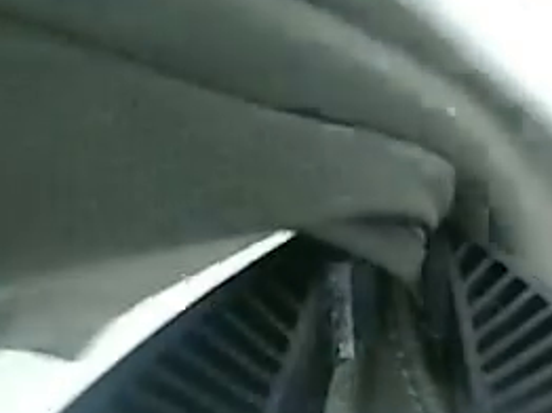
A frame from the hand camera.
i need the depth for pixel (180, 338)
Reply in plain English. Maybe 0.109 m.
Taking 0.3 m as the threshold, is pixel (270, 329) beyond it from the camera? nope
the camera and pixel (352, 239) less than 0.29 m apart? yep
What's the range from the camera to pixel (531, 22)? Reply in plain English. Roughly 0.153 m from the viewpoint.
